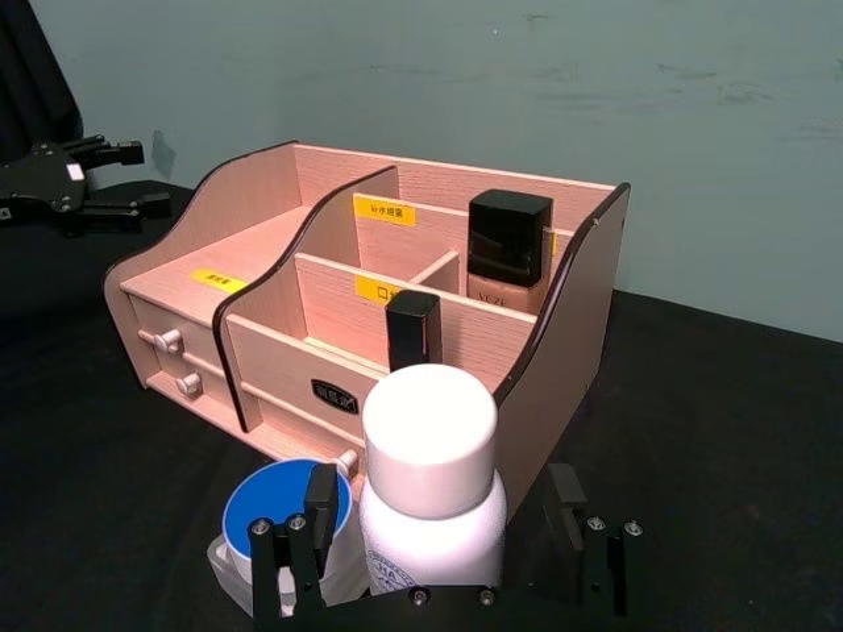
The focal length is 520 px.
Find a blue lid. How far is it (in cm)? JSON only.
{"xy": [273, 493], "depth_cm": 22.5}
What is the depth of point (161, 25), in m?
0.674
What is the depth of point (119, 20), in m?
0.716
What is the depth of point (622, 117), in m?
0.418
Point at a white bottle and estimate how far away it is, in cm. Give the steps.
Position in the image: (431, 499)
Opposite edges: (366, 481), (495, 472)
Apparent size = √((495 - 366)² + (481 - 472)²) = 129 px
Physical size ≈ 3.5 cm
Depth = focal length · physical size / apparent size = 520 · 3.5 / 129 = 14.1 cm
